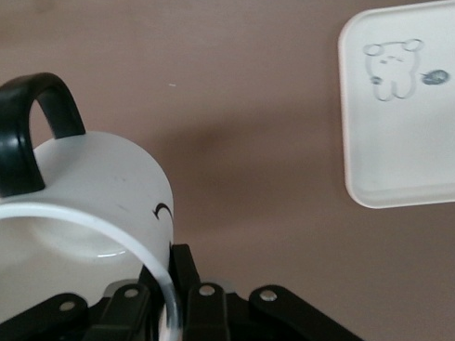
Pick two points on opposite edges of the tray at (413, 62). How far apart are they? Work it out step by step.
True size ≈ 22.1 cm
Opposite edges: (413, 5), (422, 203)
Apparent size = sqrt((422 - 413)^2 + (203 - 5)^2) = 198 px
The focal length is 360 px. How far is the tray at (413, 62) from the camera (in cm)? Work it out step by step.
Distance from the camera = focal length * true size / apparent size = 360 * 22.1 / 198 = 40.2 cm
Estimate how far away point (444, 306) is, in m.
0.44
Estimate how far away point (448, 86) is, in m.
0.39
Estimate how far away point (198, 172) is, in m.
0.42
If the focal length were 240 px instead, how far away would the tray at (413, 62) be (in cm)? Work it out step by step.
Distance from the camera = focal length * true size / apparent size = 240 * 22.1 / 198 = 26.8 cm
